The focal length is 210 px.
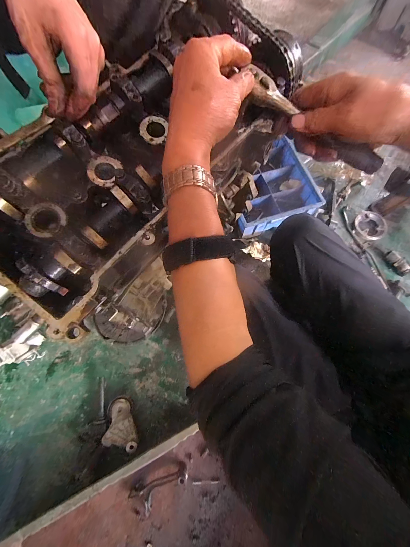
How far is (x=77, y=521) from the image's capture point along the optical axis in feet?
1.946

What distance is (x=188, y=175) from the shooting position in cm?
19.2

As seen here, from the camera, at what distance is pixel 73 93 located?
23.9cm

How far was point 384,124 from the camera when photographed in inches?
8.50

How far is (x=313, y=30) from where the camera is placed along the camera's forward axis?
1.427 m

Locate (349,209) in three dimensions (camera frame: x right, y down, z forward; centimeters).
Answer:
(58.3, -25.1, 85.3)

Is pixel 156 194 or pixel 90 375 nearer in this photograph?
pixel 156 194

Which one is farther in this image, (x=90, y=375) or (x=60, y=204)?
(x=90, y=375)

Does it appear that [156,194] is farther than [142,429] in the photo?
No

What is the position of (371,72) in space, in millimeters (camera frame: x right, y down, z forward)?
(961, -1149, 1259)

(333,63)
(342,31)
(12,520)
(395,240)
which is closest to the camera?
(12,520)

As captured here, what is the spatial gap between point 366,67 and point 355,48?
0.447 feet

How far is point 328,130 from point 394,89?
0.185 ft

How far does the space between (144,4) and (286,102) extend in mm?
259

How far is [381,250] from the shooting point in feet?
2.631

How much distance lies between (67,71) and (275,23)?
190.8 centimetres

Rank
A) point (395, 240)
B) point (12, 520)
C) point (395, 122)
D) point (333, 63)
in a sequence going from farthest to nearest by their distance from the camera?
1. point (333, 63)
2. point (395, 240)
3. point (12, 520)
4. point (395, 122)

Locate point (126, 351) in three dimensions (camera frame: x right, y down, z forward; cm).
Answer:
(-26.1, 26.3, 69.0)

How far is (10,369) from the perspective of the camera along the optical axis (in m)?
0.662

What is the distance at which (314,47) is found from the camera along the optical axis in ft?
3.545

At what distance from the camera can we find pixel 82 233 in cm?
22.2

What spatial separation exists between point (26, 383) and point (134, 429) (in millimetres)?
379

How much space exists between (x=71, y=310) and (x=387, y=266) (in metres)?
0.976
